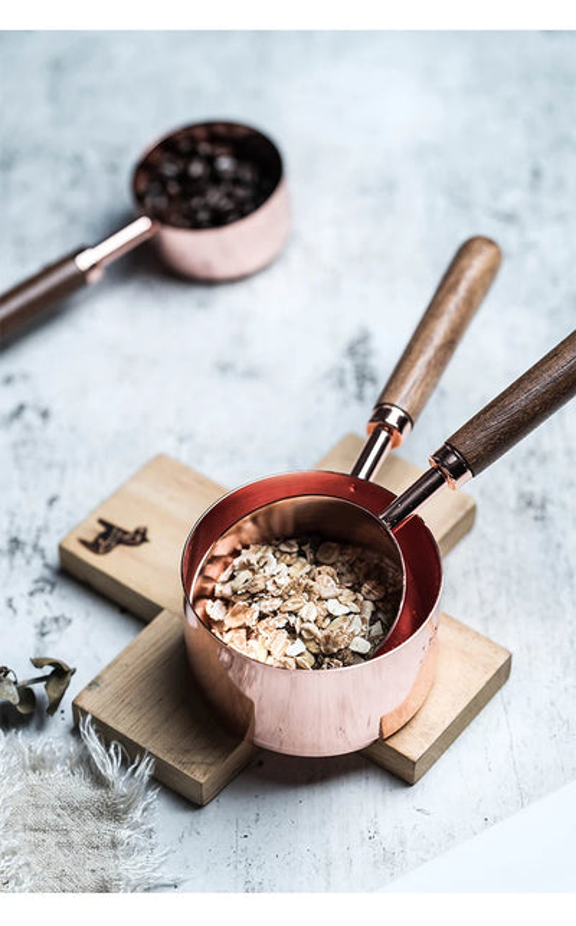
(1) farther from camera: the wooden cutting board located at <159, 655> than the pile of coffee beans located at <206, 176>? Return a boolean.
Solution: False
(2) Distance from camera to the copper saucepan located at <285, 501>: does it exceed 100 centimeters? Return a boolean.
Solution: False
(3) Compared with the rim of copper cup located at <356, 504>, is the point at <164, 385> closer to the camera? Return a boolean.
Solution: False
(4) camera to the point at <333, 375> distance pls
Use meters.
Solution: I'd estimate 0.736 meters.
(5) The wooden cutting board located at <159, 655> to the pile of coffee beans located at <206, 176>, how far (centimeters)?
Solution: That's roughly 23.3 centimeters.
